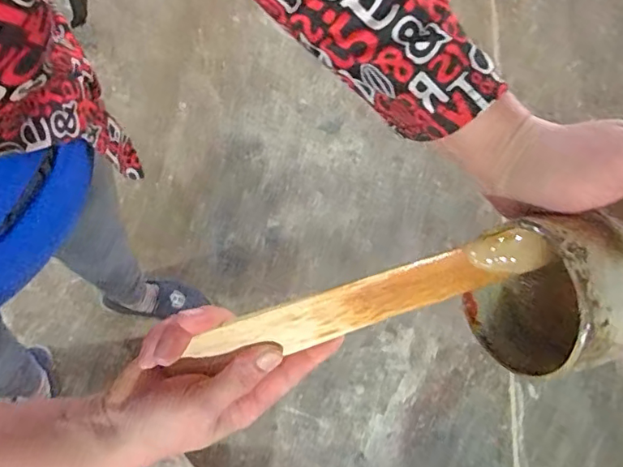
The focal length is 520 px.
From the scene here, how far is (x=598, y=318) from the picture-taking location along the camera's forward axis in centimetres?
22.6

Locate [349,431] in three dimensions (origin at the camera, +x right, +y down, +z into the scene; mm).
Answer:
(85, 448, 1182)

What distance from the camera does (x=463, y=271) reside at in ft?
0.941

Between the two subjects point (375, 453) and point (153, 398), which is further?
point (375, 453)

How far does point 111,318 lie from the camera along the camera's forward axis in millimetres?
1173

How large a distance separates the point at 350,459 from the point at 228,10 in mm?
1251

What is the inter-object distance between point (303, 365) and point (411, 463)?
39.41 inches

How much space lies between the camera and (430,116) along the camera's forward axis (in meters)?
0.275

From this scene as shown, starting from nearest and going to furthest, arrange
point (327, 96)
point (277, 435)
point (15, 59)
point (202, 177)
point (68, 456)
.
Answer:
point (15, 59), point (68, 456), point (277, 435), point (202, 177), point (327, 96)

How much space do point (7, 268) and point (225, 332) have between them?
0.593 ft

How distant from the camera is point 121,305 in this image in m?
1.136

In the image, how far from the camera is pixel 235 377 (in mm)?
307

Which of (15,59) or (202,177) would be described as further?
(202,177)

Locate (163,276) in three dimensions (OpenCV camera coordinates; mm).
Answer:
(-341, 98, 1205)

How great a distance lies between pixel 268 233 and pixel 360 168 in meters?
0.324

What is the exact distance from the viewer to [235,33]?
1.503 meters

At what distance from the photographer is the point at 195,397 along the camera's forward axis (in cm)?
29.9

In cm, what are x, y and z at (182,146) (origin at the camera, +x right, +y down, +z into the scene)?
(-33.4, -22.7, 135.9)

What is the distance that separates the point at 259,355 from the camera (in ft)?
1.021

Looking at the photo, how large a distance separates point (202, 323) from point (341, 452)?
0.977 metres

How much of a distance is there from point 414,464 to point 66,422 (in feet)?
3.421

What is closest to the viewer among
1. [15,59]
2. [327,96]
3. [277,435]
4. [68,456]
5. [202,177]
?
[15,59]

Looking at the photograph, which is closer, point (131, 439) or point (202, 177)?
point (131, 439)
